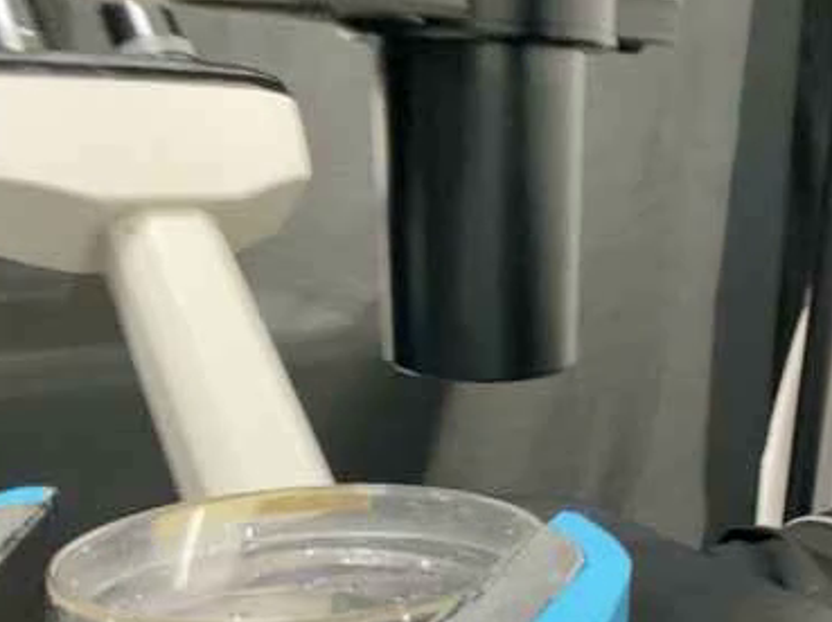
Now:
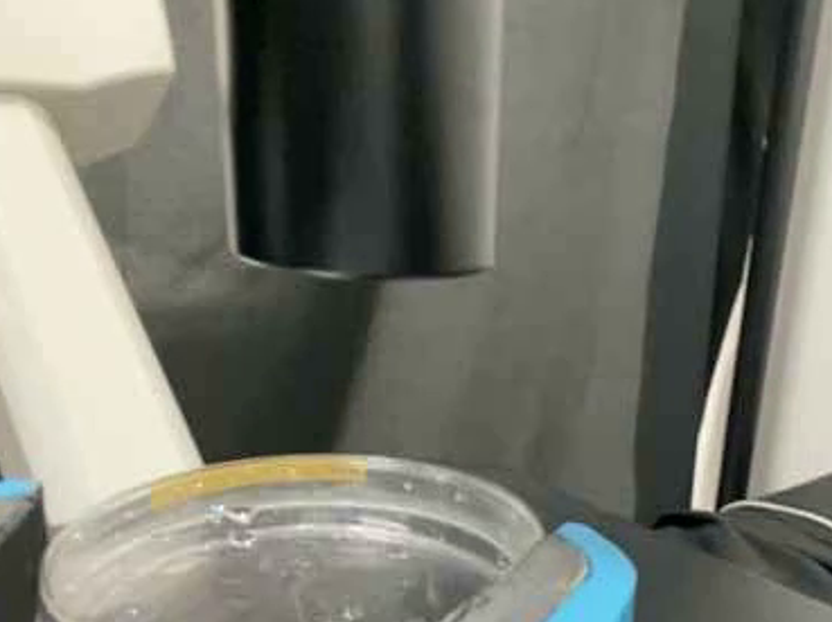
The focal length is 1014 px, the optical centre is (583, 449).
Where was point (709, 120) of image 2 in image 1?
[770, 160]
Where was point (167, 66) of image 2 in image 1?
[306, 173]
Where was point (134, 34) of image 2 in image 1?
[279, 150]
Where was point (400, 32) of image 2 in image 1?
[506, 218]
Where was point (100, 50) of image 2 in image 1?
[252, 165]
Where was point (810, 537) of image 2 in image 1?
out of view
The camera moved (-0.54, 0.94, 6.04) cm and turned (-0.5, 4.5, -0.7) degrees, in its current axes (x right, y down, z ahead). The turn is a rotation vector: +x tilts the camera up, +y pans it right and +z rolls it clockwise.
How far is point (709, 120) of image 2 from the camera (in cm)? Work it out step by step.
Match in image 1: (770, 160)
Lens distortion: small
With the camera's turn undone = (770, 160) rotated by (0.5, -4.5, 0.7) degrees = (693, 156)
Shift in y = 156 - 120 = 36 px
Pixels from centre = 156 - 449 = -293 px
Depth = (focal length * move down - pixels from centre * move ahead) / shift = (1014 * 0.94 - (-293) * 6.04) / 36 = (953.16 - (-1769.72)) / 36 = 2722.88 / 36 = 75.6 cm
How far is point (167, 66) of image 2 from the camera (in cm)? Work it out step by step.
Match in image 1: (306, 173)
Lens distortion: small
With the camera's turn undone = (306, 173) rotated by (0.5, -4.5, 0.7) degrees = (221, 152)
Shift in y = 152 - 66 = 86 px
Pixels from centre = 152 - 449 = -297 px
Depth = (focal length * move down - pixels from centre * move ahead) / shift = (1014 * 0.94 - (-297) * 6.04) / 86 = (953.16 - (-1793.88)) / 86 = 2747.04 / 86 = 31.9 cm
